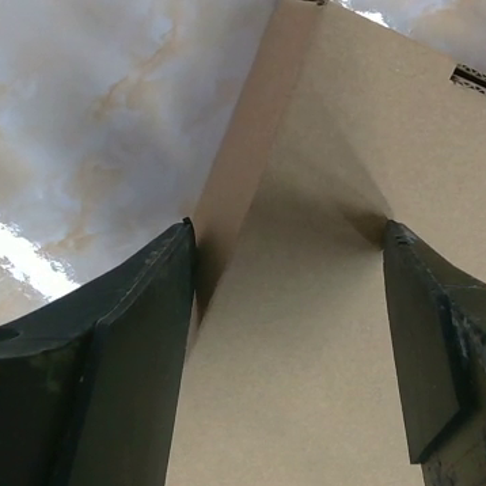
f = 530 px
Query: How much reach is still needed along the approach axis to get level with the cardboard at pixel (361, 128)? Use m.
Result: 0.012 meters.
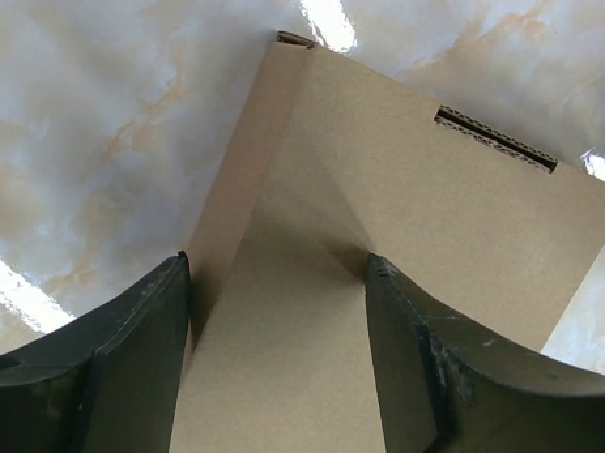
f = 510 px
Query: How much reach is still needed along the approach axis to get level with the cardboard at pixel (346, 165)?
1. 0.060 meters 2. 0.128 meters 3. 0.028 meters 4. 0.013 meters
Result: 4. 0.013 meters
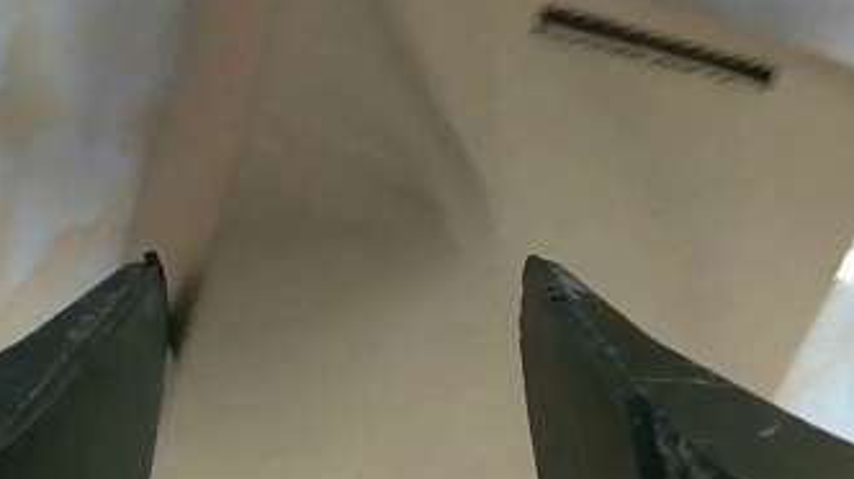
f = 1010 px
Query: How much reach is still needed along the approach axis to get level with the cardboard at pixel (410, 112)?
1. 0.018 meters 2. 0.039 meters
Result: 1. 0.018 meters
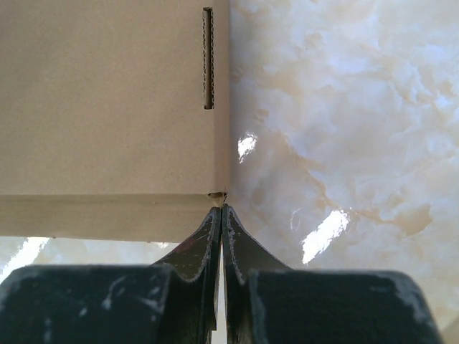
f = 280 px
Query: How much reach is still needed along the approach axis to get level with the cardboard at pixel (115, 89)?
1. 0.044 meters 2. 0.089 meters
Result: 1. 0.044 meters
